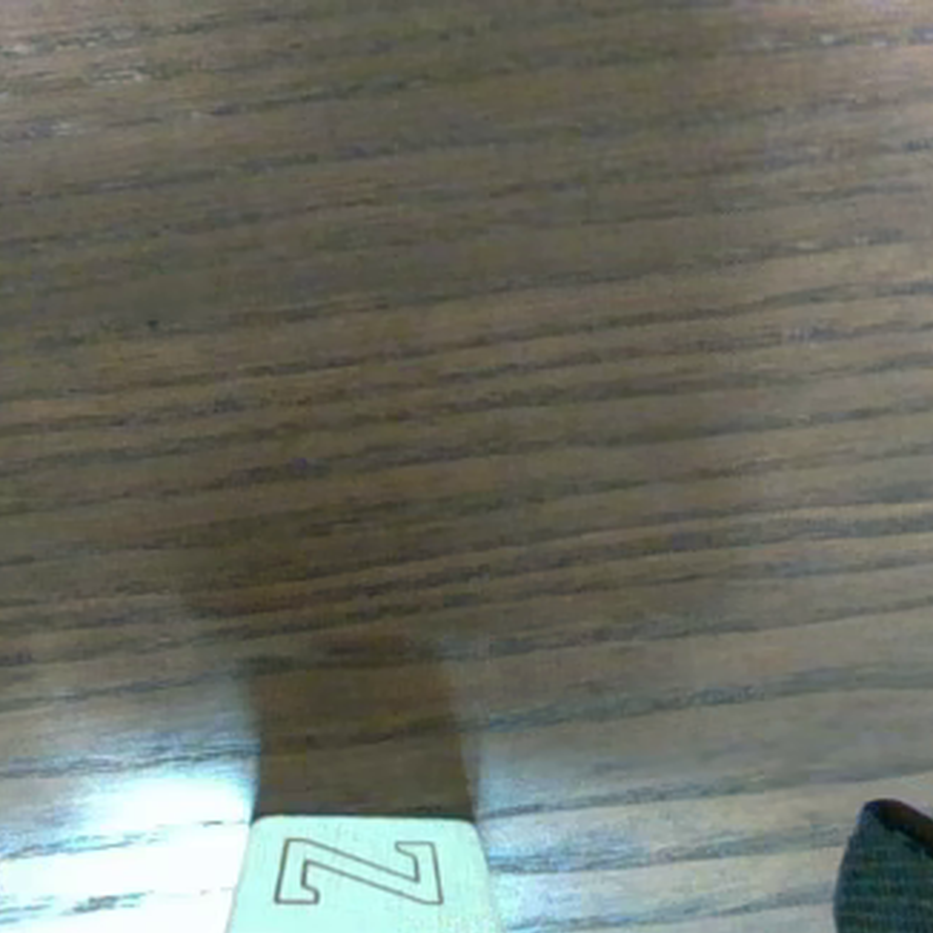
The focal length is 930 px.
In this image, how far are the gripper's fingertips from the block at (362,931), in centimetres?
1.0 cm
